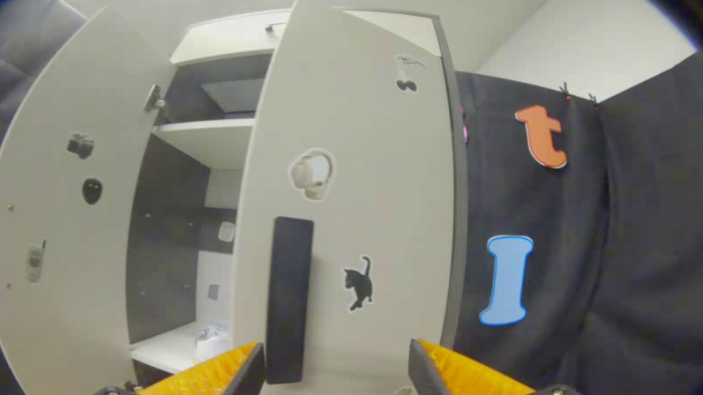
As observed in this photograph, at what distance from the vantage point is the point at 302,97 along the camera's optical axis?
0.279 m

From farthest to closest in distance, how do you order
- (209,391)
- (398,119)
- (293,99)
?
(398,119)
(293,99)
(209,391)

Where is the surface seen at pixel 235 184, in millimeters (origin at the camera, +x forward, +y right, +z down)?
(652, -284, -41)

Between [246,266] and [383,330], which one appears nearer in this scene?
[246,266]

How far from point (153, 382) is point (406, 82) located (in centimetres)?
74.2

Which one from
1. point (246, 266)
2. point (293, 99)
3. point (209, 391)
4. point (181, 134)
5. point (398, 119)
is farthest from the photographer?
point (181, 134)

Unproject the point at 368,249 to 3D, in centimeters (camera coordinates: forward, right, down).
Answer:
(28.7, 1.8, 6.1)

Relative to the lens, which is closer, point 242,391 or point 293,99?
point 242,391

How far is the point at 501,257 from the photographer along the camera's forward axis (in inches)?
30.07

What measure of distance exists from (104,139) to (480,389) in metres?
0.485

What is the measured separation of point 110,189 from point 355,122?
14.27 inches

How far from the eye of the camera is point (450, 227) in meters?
0.350

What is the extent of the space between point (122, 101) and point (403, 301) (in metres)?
0.505

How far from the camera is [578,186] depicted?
76.9cm

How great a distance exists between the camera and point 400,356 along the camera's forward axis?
11.10 inches

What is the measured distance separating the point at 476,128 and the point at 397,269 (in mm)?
775

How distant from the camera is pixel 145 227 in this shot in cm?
41.1

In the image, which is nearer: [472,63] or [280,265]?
[280,265]

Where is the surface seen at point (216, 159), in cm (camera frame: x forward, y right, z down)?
(58.0, -30.0, -10.5)

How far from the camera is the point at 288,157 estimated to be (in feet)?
0.851

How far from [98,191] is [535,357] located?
1256 mm

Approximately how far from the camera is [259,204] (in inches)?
9.29

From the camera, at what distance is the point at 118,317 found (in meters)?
0.296
